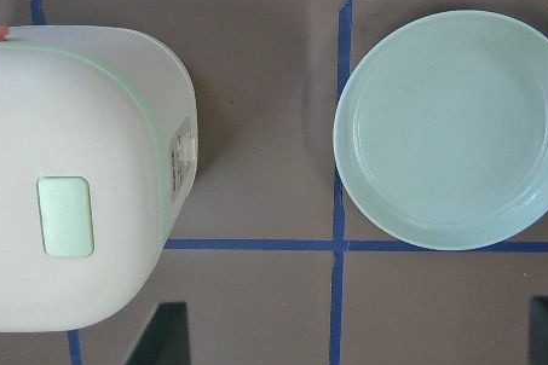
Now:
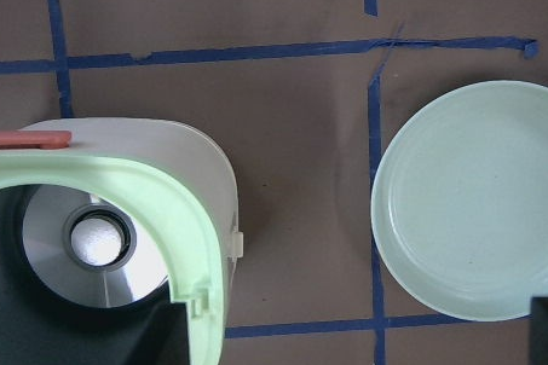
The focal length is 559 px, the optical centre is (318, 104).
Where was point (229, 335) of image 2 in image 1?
[191, 246]
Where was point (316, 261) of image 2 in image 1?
[279, 181]
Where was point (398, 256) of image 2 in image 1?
[358, 181]
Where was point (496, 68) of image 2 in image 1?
out of view
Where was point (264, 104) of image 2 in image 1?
[234, 21]
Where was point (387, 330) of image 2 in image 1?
[346, 253]
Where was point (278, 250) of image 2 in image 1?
[242, 168]
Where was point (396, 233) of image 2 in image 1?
[358, 158]
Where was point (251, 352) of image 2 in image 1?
[212, 264]
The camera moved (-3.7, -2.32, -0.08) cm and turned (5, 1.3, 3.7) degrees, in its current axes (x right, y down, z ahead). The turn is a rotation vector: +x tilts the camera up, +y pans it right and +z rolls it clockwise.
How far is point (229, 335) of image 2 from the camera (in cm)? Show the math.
Same point in image 1: (191, 246)
Lens distortion: small
Without the rotation = (191, 246) rotated by (-5, -1.3, -3.7) degrees = (185, 309)
Disparity in x = 185 - 229 = -44 px
Pixels from centre = 185 - 318 = -133 px
Depth = (focal length * move right - pixels from centre * move ahead) / disparity = (559 * (-3.7) - (-133) * (-0.08)) / (-44) = (-2068.3 - 10.64) / (-44) = -2078.94 / (-44) = 47.2 cm
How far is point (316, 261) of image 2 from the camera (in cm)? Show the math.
Same point in image 1: (279, 181)
Lens distortion: small
Without the rotation = (279, 181) rotated by (-5, -1.3, -3.7) degrees = (272, 234)
Disparity in x = 272 - 316 = -44 px
Pixels from centre = 272 - 318 = -46 px
Depth = (focal length * move right - pixels from centre * move ahead) / disparity = (559 * (-3.7) - (-46) * (-0.08)) / (-44) = (-2068.3 - 3.68) / (-44) = -2071.98 / (-44) = 47.1 cm
